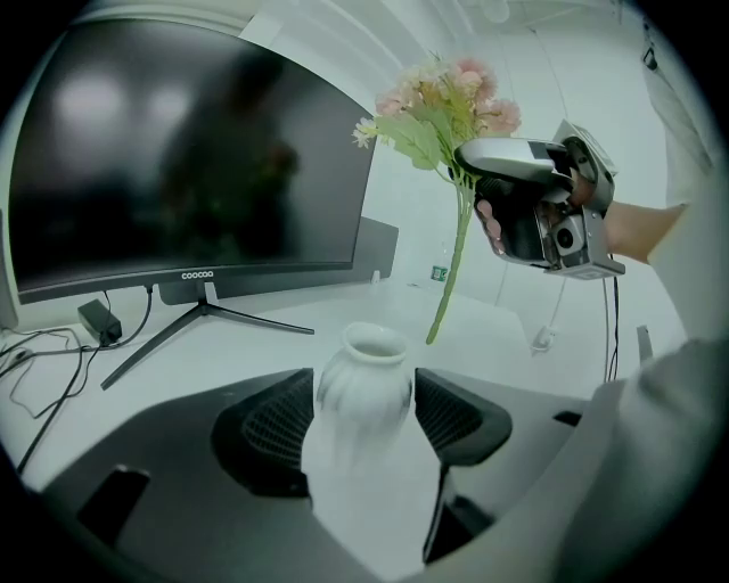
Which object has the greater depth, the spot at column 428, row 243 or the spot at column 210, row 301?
the spot at column 428, row 243
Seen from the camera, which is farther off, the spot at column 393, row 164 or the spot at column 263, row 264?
the spot at column 393, row 164
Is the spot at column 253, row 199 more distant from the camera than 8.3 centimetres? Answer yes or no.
yes
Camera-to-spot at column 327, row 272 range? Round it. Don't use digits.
fifty-three centimetres
